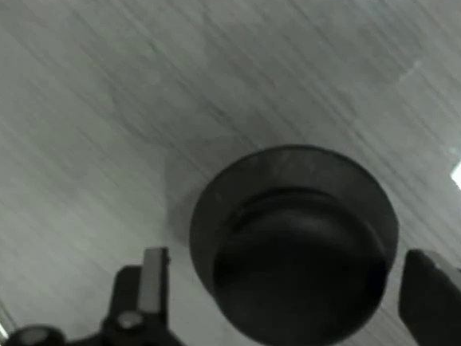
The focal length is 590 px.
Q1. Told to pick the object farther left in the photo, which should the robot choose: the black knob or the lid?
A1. The black knob.

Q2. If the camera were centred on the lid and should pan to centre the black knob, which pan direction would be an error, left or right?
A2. Right.

